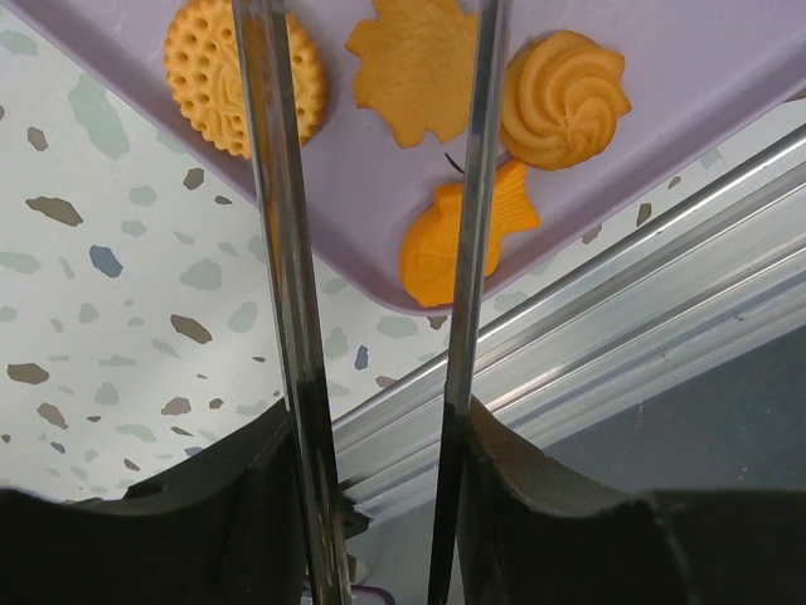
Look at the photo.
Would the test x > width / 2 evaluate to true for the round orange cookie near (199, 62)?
no
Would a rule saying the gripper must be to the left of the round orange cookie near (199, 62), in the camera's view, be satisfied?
no
